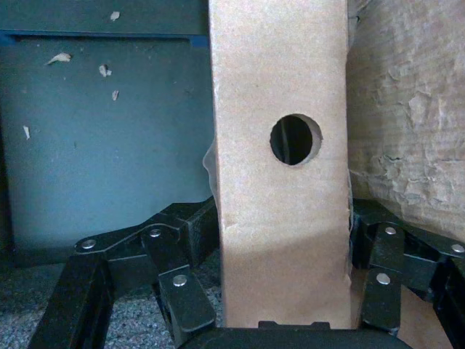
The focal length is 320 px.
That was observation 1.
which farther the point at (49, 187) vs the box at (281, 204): point at (49, 187)
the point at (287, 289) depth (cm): 12.1
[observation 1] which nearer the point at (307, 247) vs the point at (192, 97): point at (307, 247)
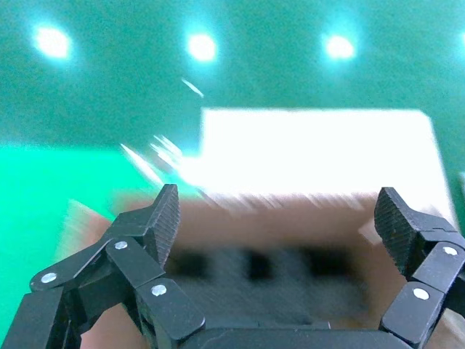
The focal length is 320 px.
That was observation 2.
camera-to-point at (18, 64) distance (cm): 64.7
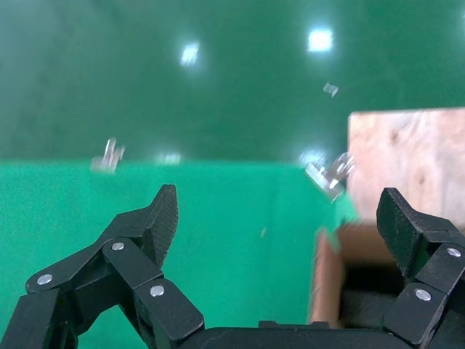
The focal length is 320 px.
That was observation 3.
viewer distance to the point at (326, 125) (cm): 54.0
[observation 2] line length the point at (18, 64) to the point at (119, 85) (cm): 21.3
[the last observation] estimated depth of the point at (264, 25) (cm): 65.9
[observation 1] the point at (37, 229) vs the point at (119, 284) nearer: point at (119, 284)
